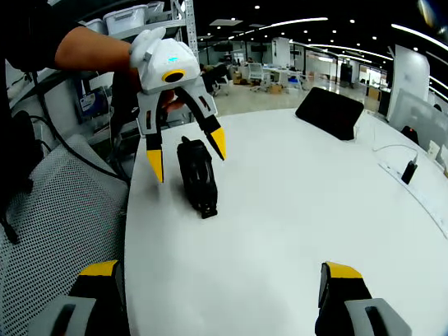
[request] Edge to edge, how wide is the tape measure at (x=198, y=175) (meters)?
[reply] 0.05 meters
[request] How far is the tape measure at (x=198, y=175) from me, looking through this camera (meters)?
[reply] 0.24 meters
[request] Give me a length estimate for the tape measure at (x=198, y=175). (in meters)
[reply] 0.12 meters
